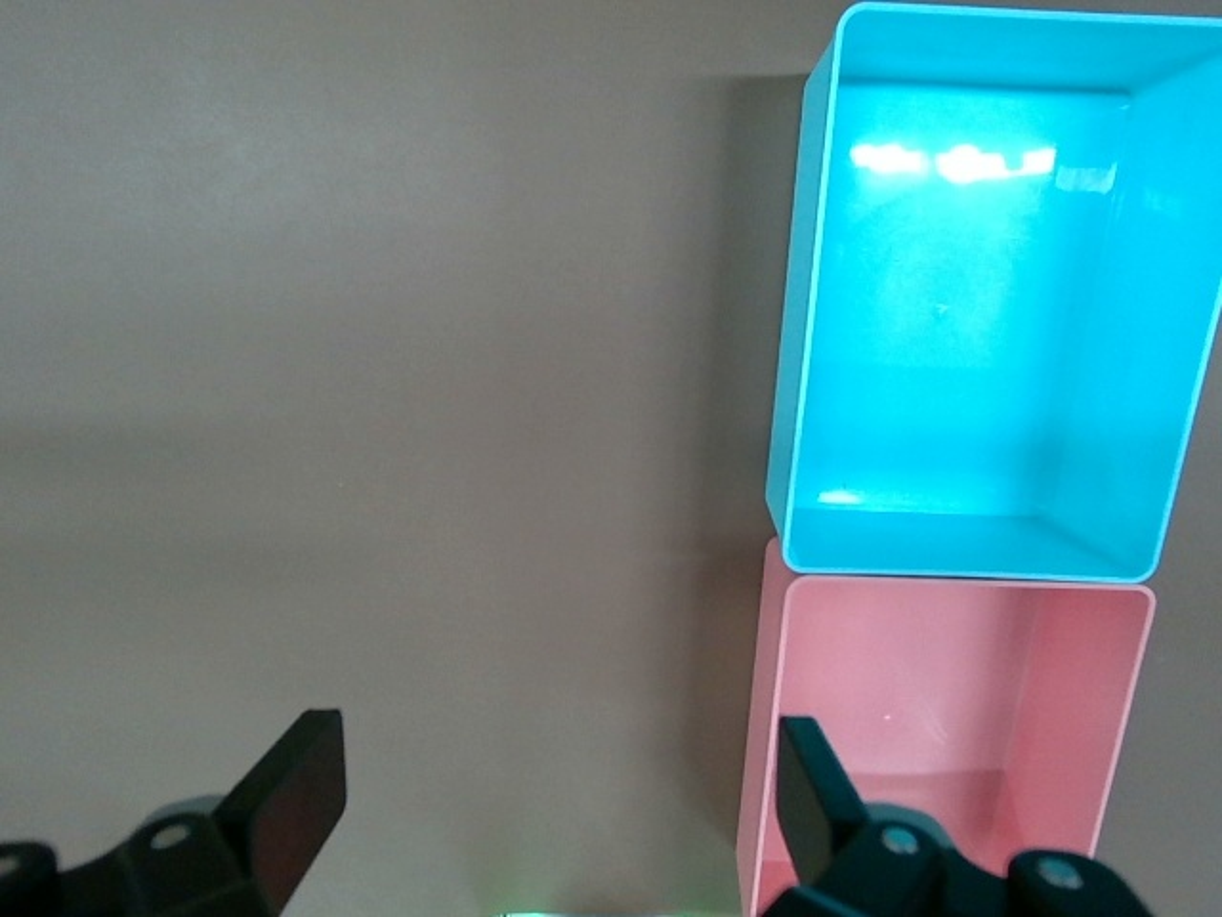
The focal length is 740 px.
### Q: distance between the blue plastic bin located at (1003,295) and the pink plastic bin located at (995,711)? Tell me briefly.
Around 33.5 cm, point to point.

